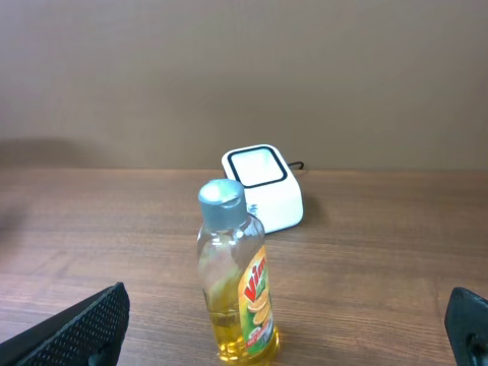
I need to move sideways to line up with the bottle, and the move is 3.8 cm to the left.
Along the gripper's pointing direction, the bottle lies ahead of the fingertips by 11.1 cm.
